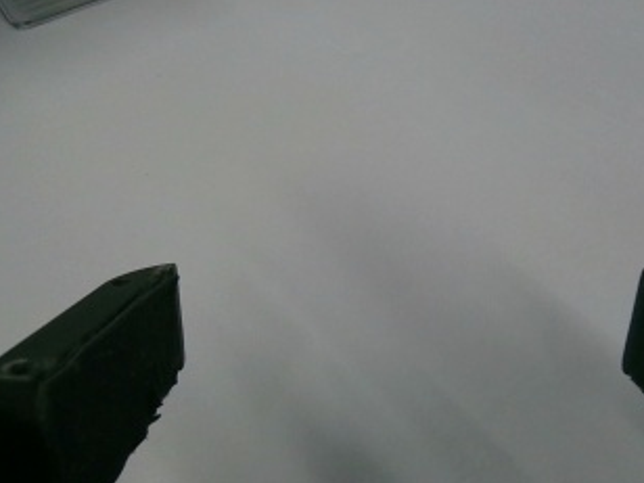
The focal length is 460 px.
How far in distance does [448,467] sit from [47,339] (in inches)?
4.04

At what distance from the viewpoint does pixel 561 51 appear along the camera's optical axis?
0.229m

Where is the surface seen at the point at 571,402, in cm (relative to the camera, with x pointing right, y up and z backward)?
(7.3, -4.7, -12.6)

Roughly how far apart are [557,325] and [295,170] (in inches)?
4.58

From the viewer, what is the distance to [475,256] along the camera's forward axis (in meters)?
0.159

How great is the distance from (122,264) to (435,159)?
0.130 m

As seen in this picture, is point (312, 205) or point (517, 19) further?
point (517, 19)

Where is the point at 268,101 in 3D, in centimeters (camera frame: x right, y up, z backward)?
(-2.5, 6.8, -22.4)

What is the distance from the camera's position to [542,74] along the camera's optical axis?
219 millimetres

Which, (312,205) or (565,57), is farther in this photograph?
(565,57)

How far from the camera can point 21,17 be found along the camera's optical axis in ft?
0.954

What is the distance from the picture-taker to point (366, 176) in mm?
187

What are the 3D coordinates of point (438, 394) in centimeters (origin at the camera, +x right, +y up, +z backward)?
(3.5, -4.5, -13.2)

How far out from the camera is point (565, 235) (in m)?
0.160

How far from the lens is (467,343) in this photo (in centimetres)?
14.0

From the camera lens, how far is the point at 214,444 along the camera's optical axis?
0.132m

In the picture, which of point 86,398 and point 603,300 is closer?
point 86,398

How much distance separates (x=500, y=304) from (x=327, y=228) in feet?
0.223

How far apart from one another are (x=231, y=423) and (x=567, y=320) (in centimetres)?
11.0

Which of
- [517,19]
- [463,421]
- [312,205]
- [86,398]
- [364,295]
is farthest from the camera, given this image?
[517,19]

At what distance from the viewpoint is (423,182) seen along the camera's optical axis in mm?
182

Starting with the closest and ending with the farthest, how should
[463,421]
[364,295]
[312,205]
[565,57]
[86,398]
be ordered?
[86,398] < [463,421] < [364,295] < [312,205] < [565,57]

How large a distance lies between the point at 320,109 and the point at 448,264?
0.102 metres
